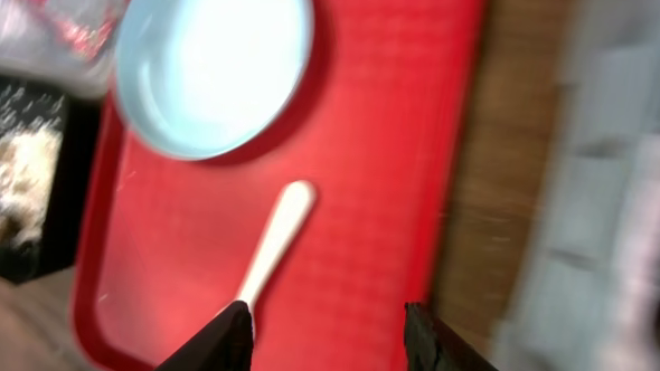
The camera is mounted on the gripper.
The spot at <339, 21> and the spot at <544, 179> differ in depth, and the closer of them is the spot at <544, 179>.
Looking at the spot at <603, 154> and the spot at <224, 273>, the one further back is the spot at <224, 273>.
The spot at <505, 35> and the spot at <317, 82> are 13.3 centimetres apart.
